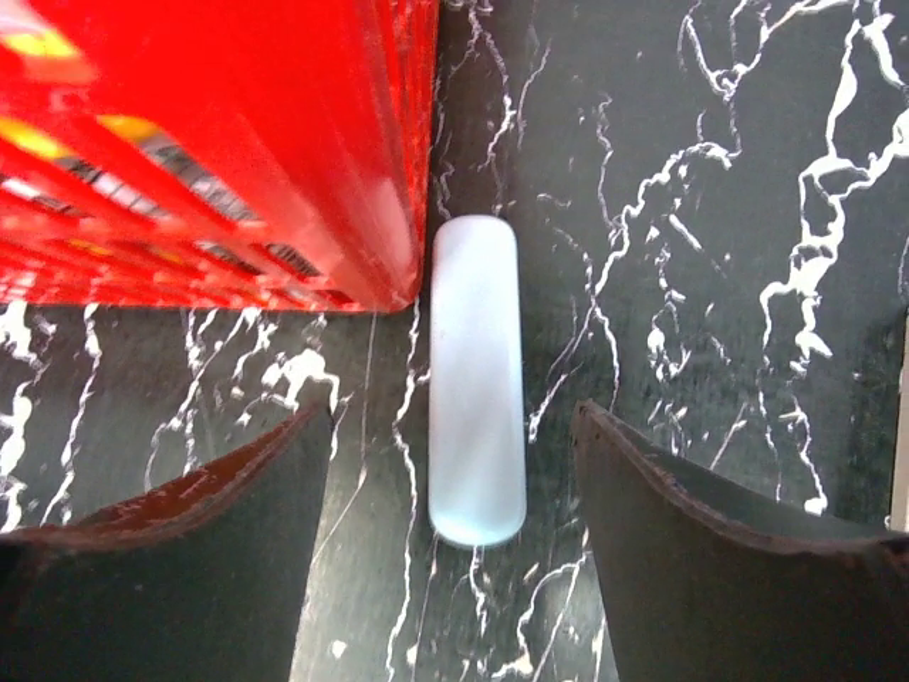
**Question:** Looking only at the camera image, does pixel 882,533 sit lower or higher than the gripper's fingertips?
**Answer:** lower

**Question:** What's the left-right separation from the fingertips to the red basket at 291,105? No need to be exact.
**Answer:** 2 centimeters left

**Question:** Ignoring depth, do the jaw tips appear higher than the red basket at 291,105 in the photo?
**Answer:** no

